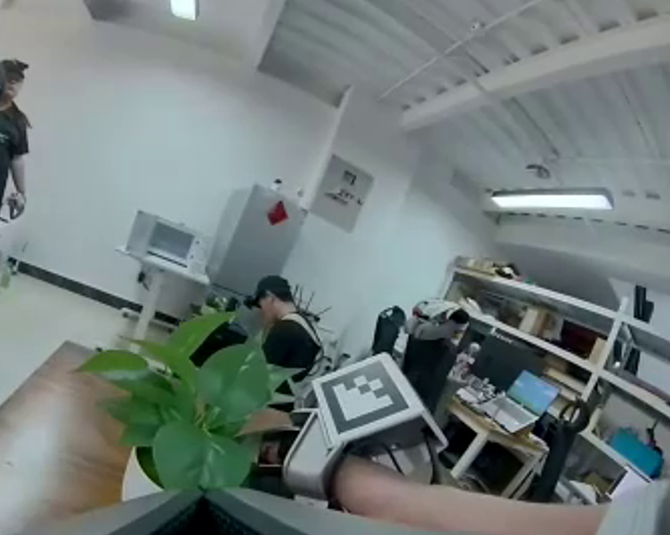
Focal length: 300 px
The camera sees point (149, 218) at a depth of 1.61 meters.
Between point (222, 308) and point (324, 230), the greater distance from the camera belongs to point (324, 230).
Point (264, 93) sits 2.85 meters from the camera.
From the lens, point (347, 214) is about 3.13 meters away.
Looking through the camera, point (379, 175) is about 3.27 meters away.
